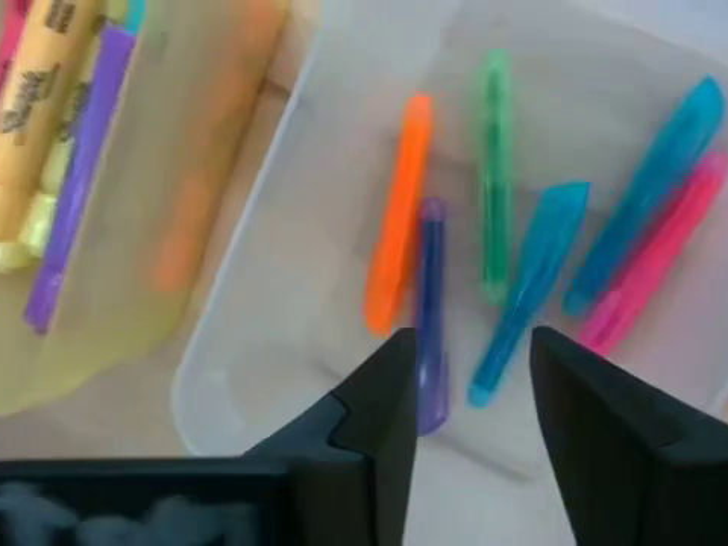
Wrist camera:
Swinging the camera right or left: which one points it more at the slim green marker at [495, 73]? right
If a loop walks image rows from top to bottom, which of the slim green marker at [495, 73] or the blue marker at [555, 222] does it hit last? the blue marker
